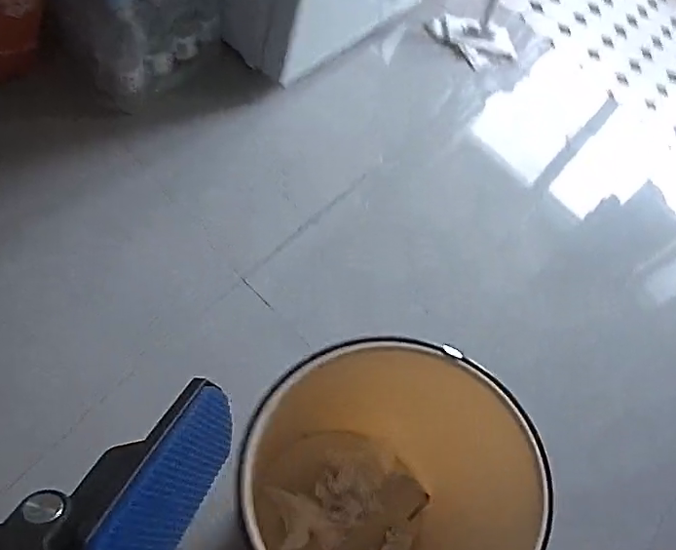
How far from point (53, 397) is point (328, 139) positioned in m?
0.63

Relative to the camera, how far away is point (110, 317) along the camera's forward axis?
832 millimetres

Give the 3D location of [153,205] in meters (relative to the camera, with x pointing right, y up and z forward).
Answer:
(-0.296, 0.103, 0.917)

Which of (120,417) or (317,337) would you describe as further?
(317,337)

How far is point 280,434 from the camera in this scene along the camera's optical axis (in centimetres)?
50.6

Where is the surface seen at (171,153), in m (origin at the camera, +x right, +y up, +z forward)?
(-0.282, 0.193, 0.961)

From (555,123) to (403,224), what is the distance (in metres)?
0.47

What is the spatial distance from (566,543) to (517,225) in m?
0.57

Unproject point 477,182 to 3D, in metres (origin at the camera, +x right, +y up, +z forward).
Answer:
(0.258, 0.171, 1.084)

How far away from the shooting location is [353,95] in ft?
3.62

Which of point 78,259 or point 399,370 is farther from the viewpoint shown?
point 78,259

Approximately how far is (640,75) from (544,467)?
1.31m

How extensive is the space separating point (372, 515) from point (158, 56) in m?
0.77

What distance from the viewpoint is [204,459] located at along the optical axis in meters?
0.11

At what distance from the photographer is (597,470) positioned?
87.9 centimetres

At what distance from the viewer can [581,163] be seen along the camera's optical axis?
1.17 metres

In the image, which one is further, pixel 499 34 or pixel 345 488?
pixel 499 34

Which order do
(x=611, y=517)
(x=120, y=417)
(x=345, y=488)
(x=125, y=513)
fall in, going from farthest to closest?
(x=611, y=517), (x=120, y=417), (x=345, y=488), (x=125, y=513)

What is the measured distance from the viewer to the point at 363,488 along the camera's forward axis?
2.043 ft

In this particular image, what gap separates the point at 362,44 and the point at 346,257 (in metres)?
0.49

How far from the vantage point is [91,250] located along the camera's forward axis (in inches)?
34.01

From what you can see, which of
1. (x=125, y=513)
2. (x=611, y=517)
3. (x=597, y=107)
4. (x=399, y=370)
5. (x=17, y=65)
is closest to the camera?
(x=125, y=513)

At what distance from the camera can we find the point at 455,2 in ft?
4.23
